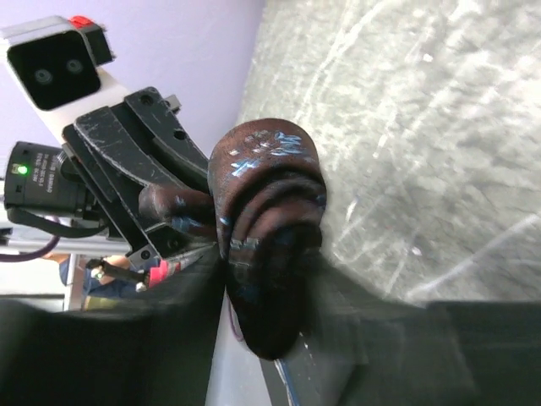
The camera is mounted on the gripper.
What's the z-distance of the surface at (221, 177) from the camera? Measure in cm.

About 11.1 cm.

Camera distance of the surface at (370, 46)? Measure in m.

It's 0.311 m away.

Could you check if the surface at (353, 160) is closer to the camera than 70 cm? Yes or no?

yes

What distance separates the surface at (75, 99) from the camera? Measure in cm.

Its depth is about 20.9 cm.

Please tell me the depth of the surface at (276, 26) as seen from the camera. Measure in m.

About 0.573 m from the camera.

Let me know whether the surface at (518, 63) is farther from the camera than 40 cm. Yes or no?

no

